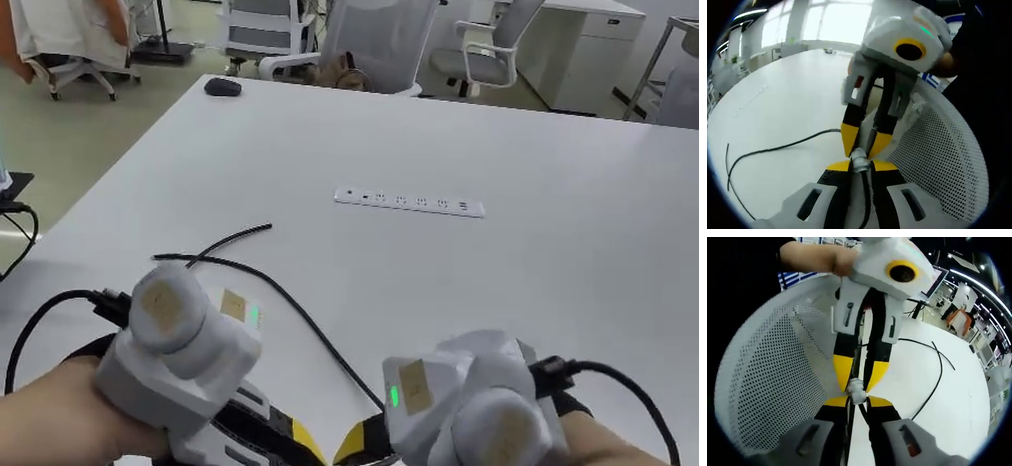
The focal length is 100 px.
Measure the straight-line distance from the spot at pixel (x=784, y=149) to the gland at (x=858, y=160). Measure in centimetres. 23.1 centimetres
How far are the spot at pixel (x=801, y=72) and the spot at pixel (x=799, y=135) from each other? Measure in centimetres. 52.8 centimetres
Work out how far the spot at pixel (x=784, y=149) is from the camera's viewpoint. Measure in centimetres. 20.8 centimetres
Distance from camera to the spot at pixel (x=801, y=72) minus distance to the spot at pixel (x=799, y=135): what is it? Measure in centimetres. 31.1 centimetres
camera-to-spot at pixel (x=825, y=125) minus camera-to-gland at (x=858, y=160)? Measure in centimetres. 19.5 centimetres
